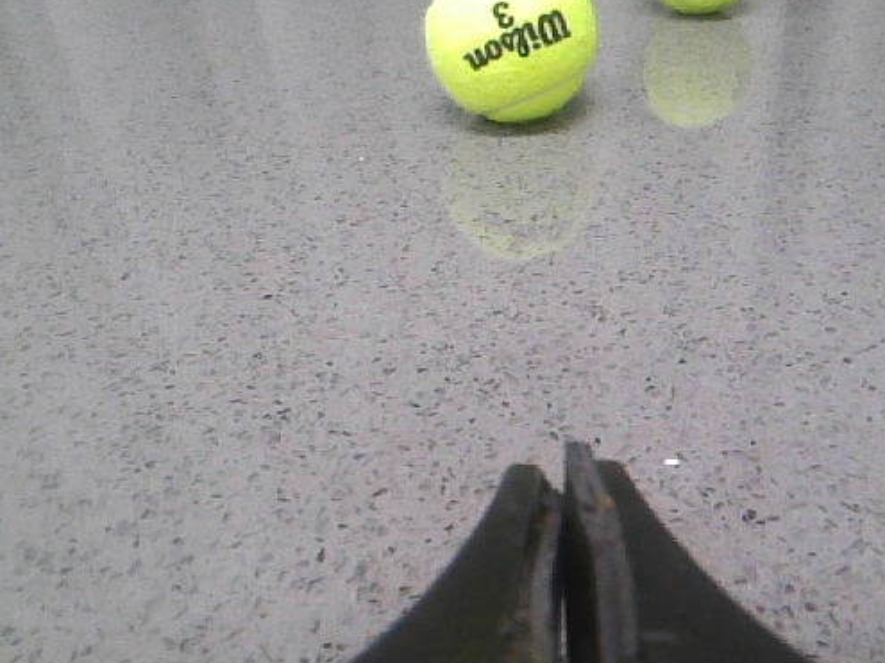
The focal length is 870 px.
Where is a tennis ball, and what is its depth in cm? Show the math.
Location: (512, 22)
Opposite edges: (426, 31), (596, 31)
Span in the image = 596 - 426 = 170 px
True span ≈ 6.7 cm
Depth = focal length × true span / span in the image = 870 × 6.7 / 170 = 34.3 cm
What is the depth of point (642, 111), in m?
0.38
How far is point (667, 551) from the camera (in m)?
0.09
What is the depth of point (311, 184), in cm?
32.4
